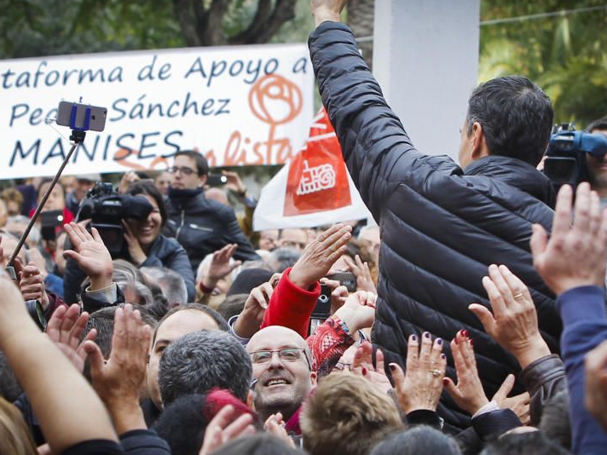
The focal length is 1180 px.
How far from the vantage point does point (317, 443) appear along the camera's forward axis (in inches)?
121

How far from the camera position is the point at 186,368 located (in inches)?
149

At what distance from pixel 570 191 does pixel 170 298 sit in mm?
3994

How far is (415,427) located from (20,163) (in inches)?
272

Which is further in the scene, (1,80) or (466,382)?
(1,80)

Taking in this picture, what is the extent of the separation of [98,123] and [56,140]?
13.8ft

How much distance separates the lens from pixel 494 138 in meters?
3.77

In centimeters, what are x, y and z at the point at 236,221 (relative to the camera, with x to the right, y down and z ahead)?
(-49, -4, 867)

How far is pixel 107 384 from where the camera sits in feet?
9.97

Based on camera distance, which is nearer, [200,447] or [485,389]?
[200,447]

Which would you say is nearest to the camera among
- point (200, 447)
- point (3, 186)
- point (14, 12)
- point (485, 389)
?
point (200, 447)

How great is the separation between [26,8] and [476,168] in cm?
1372

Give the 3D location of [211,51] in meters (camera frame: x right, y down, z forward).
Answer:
(-0.75, -1.43, 9.64)

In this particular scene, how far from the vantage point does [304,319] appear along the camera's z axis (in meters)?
4.50

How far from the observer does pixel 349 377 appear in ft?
10.5

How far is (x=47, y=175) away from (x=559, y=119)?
47.0 ft

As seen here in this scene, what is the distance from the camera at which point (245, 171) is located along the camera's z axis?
952 inches

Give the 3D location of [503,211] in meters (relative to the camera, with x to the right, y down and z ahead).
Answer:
(0.59, -0.05, 3.53)

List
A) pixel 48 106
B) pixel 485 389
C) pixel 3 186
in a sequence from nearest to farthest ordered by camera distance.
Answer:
pixel 485 389, pixel 48 106, pixel 3 186

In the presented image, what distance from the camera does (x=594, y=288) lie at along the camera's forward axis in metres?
2.51

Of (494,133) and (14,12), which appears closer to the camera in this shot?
(494,133)

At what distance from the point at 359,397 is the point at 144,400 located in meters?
1.47

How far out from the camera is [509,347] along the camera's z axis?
3.20m
